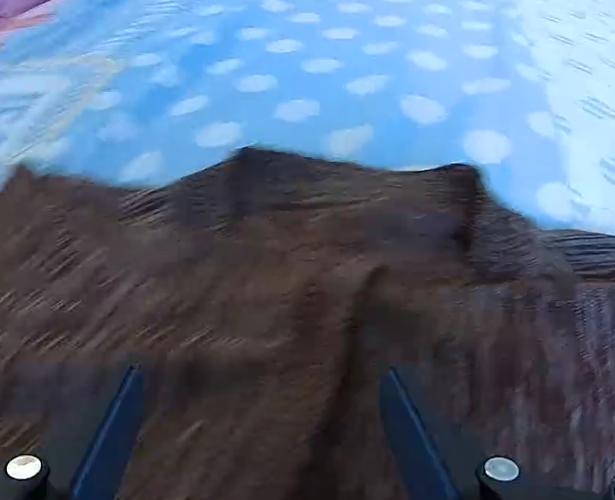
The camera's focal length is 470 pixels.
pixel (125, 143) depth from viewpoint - 30.5cm.
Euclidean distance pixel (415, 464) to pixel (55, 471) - 6.8cm.
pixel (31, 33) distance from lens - 56.4cm.
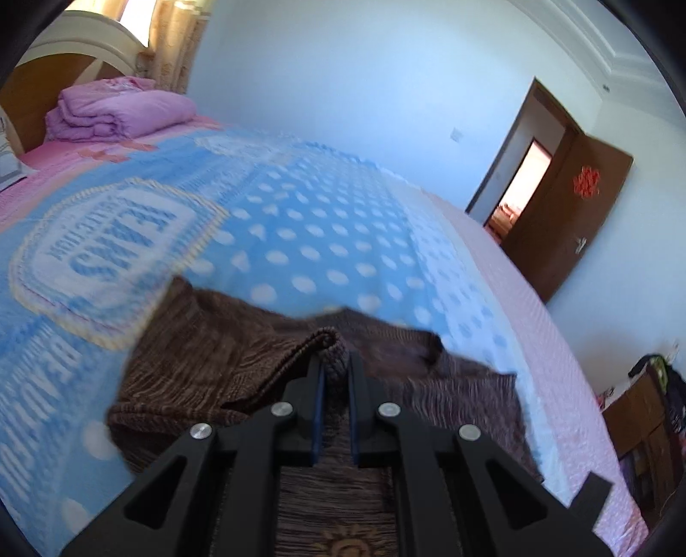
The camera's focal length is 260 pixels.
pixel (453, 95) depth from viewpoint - 146.5cm.
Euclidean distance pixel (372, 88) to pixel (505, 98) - 116.8cm.
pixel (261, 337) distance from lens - 22.1cm.
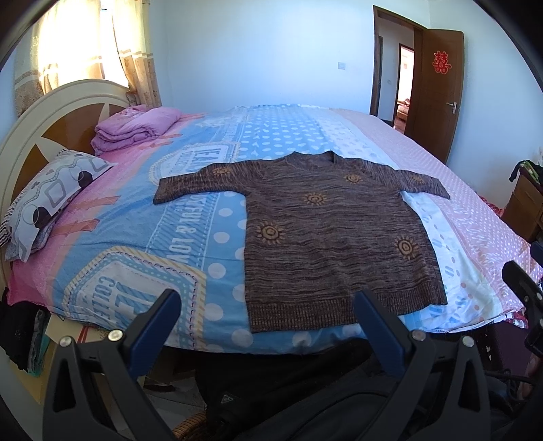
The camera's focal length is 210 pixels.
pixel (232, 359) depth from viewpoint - 26.7cm.
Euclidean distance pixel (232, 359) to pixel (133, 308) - 17.3cm.
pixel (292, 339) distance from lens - 26.5cm.
